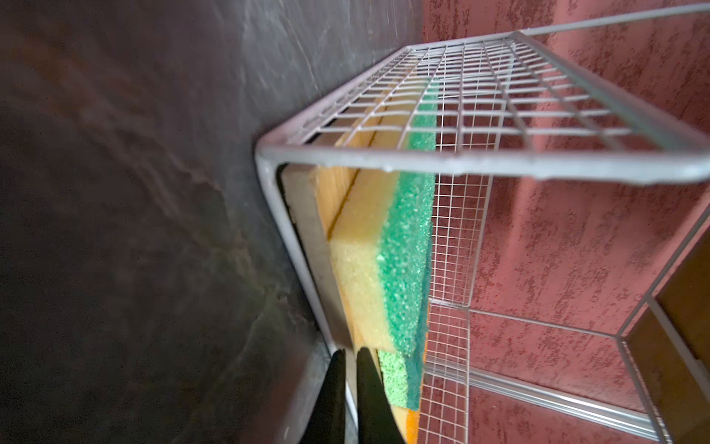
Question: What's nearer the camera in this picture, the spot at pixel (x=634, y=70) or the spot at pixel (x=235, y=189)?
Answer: the spot at pixel (x=235, y=189)

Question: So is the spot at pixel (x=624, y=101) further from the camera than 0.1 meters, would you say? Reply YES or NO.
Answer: NO

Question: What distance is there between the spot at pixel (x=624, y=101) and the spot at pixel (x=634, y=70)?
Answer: 0.350 meters

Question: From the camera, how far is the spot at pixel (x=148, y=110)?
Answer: 0.041 meters

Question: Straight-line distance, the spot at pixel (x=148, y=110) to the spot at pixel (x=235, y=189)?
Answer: 0.021 meters

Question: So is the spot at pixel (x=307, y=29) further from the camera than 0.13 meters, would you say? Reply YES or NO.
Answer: NO

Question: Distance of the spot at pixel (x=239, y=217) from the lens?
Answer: 0.061 meters

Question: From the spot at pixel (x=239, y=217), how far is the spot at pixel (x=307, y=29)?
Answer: 0.060 meters

